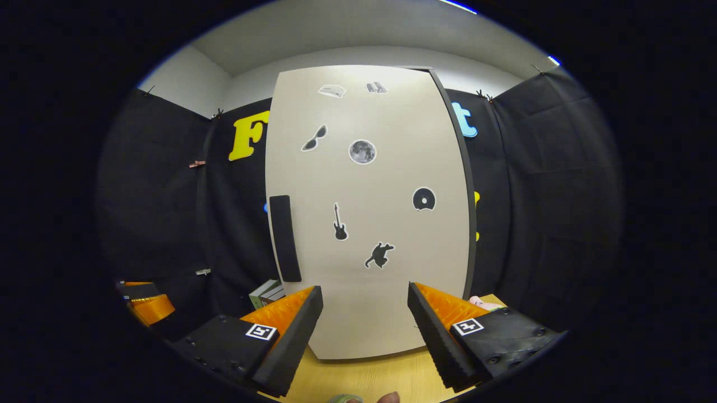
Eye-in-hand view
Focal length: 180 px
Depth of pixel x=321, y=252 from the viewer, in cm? 27.3
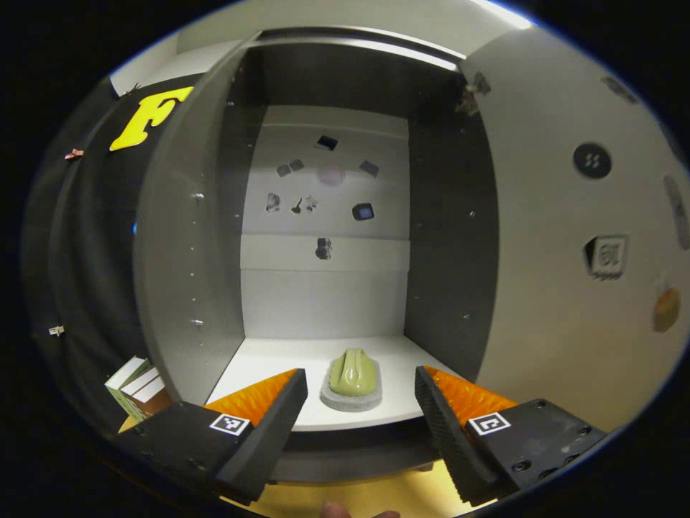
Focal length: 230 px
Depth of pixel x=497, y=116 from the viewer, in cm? 19.6
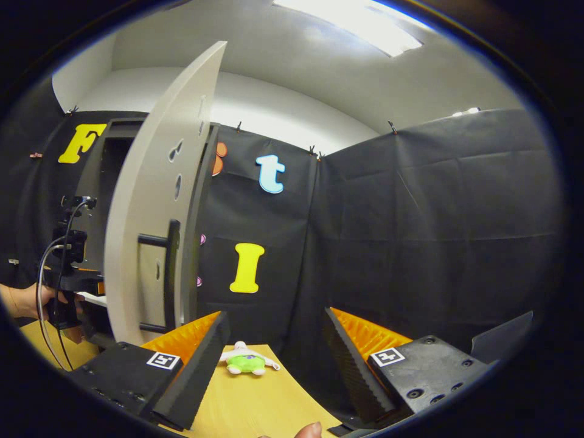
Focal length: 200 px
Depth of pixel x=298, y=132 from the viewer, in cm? 146.7
